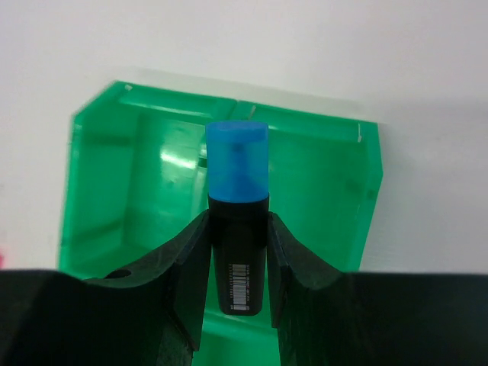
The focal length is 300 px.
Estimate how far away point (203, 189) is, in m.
0.228
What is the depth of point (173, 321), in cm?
7.4
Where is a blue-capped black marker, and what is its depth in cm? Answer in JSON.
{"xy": [236, 142], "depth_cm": 11.9}
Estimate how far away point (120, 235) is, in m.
0.319
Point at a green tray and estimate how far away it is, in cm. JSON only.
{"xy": [136, 188], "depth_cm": 31.8}
